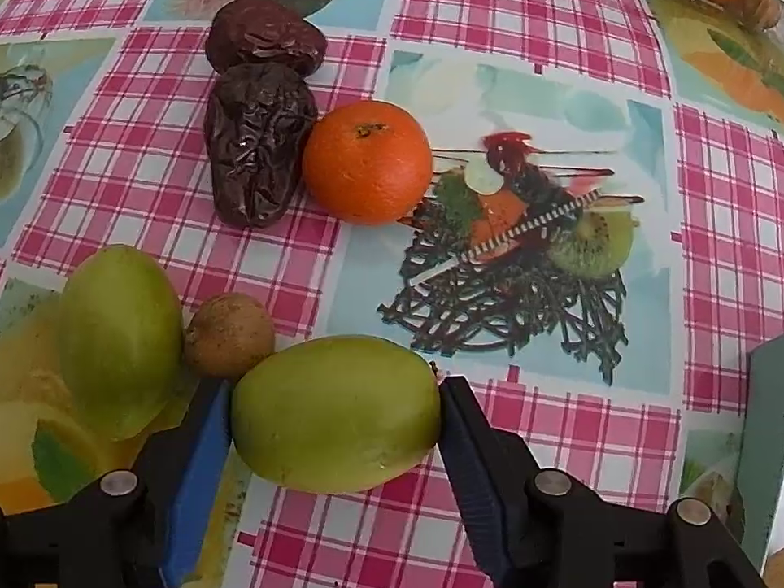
The physical width of the orange near (365, 169) comes out to 38 mm.
From where the picture was taken, the dark date near (261, 111) is about 148 mm away.
The range from the camera to the small brown fruit near (230, 334) is 127 mm.
